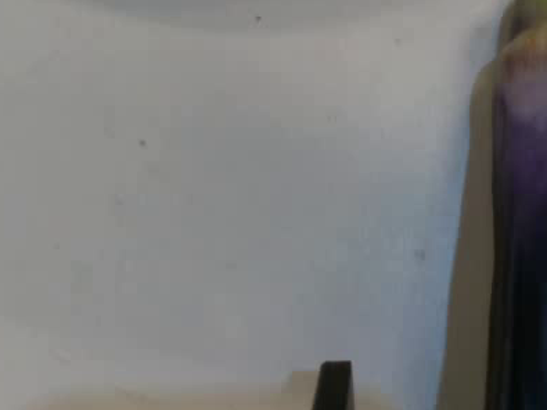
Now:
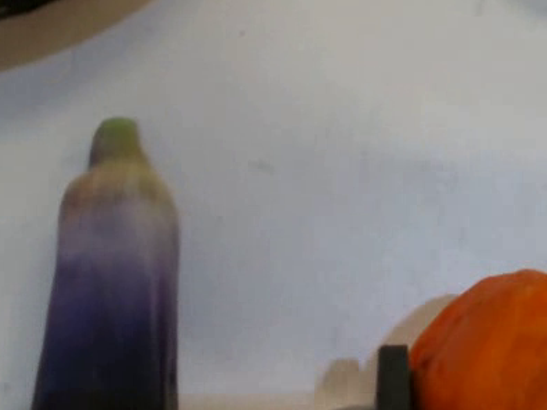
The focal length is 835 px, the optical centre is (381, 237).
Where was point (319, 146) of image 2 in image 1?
out of view
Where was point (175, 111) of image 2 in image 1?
out of view
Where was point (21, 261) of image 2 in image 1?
[436, 129]
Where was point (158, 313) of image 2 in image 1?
out of view
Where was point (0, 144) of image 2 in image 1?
[414, 11]
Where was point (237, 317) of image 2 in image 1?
out of view
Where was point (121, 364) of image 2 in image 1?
out of view
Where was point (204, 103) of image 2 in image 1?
out of view
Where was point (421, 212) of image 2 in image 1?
out of view
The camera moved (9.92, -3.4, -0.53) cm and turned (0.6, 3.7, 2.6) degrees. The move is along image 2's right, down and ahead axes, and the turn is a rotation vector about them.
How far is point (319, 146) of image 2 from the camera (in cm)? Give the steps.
In image 1: out of view, so can't triangulate
Depth ≈ 24.8 cm
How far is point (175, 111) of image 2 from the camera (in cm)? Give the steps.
In image 1: out of view, so can't triangulate
Depth ≈ 24.6 cm
